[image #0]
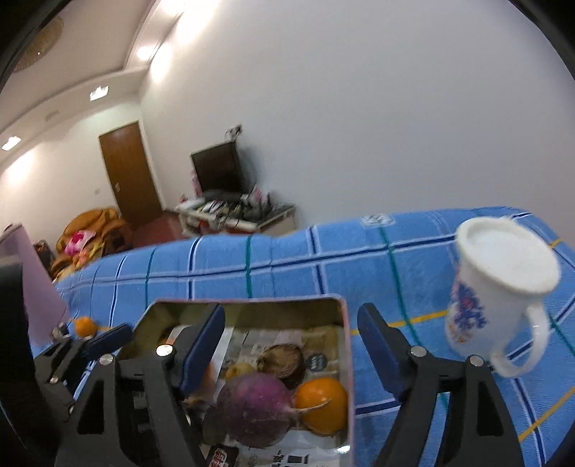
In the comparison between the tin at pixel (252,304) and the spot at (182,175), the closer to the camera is the tin at pixel (252,304).
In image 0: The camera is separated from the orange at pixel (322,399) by 11.0cm.
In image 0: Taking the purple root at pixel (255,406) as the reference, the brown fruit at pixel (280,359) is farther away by 5.1cm.
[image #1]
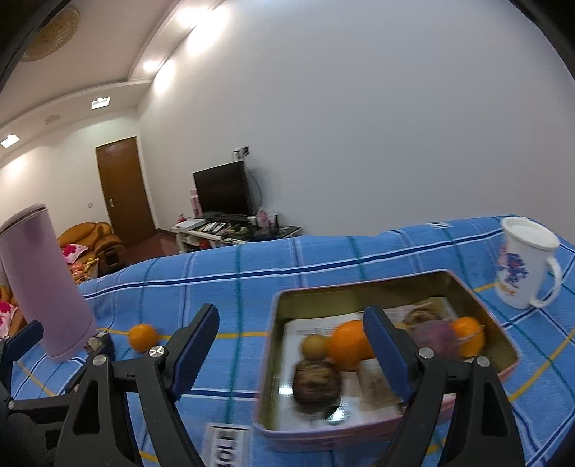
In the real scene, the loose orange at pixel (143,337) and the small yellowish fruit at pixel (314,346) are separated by 20.2cm, point to point.
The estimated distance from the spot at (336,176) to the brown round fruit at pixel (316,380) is 131.7cm.
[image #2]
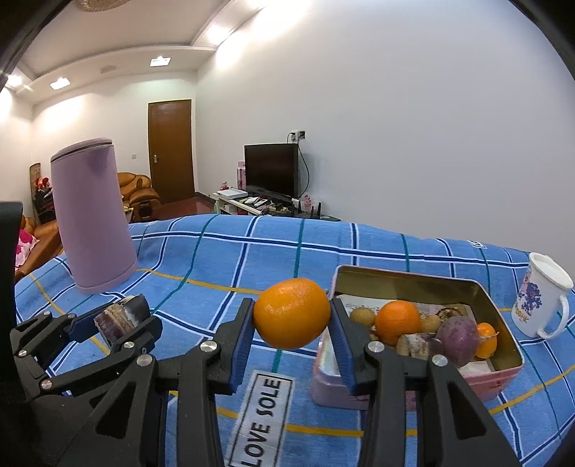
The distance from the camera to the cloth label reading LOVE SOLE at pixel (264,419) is 13.0cm.
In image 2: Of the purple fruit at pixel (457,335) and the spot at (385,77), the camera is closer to the purple fruit at pixel (457,335).
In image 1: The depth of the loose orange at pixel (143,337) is 20.7cm.
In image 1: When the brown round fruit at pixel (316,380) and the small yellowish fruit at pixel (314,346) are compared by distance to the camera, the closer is the brown round fruit.
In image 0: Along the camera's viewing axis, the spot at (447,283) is 19.2cm out.
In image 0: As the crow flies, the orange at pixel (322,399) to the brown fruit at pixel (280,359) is 5.1cm.
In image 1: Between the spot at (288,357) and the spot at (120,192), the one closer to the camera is the spot at (288,357).
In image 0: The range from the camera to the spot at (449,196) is 84.2cm.
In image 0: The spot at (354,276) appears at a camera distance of 21.4cm.
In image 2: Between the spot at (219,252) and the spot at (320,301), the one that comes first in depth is the spot at (320,301).
